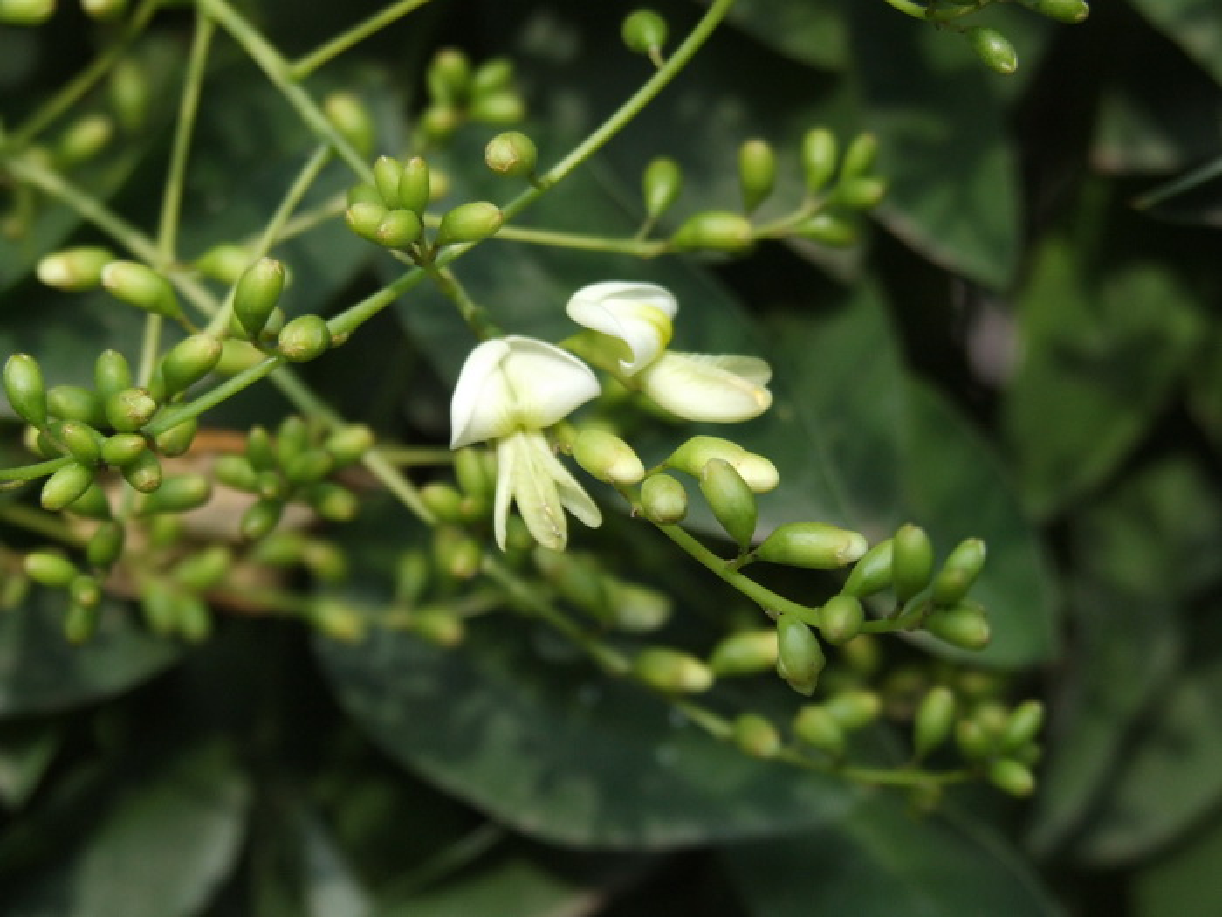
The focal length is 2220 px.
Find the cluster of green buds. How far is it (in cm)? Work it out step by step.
Pixel: (760, 182)
Edge pixels: (646, 217), (884, 180)
Apparent size = √((884 - 646)² + (217 - 180)²) = 241 px
True size ≈ 1.8 cm
Distance from the camera = focal length · true size / apparent size = 2220 · 1.8 / 241 = 16.6 cm
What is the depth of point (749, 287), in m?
0.192
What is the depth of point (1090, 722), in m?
0.203
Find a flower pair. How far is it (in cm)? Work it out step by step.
Pixel: (566, 383)
Edge pixels: (451, 446), (755, 358)
Apparent size = √((755 - 451)² + (446 - 358)²) = 316 px
True size ≈ 2.0 cm
Distance from the camera = focal length · true size / apparent size = 2220 · 2.0 / 316 = 14.1 cm
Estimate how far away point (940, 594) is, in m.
0.145
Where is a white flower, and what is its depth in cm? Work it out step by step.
Pixel: (517, 425)
Edge pixels: (505, 337), (552, 549)
Apparent size = √((552 - 505)² + (549 - 337)²) = 217 px
True size ≈ 1.4 cm
Distance from the camera = focal length · true size / apparent size = 2220 · 1.4 / 217 = 14.3 cm
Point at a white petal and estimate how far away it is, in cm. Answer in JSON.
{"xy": [707, 386], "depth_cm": 14.6}
